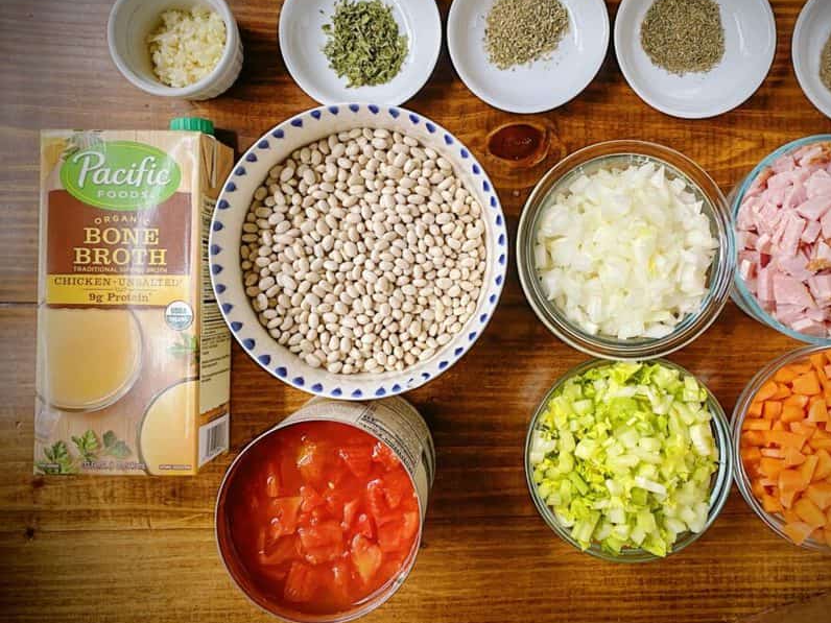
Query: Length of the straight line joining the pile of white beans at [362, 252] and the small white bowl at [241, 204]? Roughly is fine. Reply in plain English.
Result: It's about 7 centimetres.
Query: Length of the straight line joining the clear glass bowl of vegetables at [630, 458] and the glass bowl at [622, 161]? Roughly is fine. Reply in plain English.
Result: It's about 17 centimetres.
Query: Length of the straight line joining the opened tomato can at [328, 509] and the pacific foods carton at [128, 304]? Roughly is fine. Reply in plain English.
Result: It's about 15 centimetres.
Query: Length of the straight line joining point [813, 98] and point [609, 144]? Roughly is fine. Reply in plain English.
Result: It's about 13 centimetres.
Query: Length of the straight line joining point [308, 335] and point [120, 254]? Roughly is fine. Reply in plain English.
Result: It's about 11 centimetres.
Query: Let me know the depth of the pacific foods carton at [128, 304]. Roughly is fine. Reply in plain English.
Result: The camera is 43 centimetres from the pacific foods carton at [128, 304].
